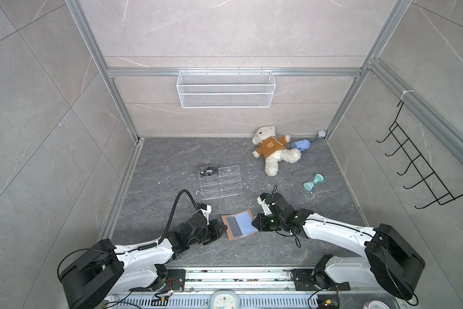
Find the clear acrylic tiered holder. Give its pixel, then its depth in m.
(220, 181), 0.969 m
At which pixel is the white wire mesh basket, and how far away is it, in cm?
(206, 86), 92.3 cm
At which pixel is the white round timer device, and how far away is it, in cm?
(221, 299), 69.3 cm
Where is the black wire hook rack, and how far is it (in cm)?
(442, 196), 58.9 cm
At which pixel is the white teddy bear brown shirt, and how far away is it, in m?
(272, 148), 1.064 m
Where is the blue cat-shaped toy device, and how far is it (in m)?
(303, 145), 1.131 m
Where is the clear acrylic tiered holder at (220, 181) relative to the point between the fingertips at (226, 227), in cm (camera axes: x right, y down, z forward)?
-2.4, -16.9, 14.0
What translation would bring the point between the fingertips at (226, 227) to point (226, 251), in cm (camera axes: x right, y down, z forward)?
0.3, 9.9, -0.8
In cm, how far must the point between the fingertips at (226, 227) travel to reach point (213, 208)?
13.1
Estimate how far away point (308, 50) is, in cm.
87.7
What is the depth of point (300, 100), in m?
1.076
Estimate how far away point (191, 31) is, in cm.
81.2
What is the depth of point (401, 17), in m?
0.758
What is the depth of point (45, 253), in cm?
64.4
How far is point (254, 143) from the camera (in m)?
1.186
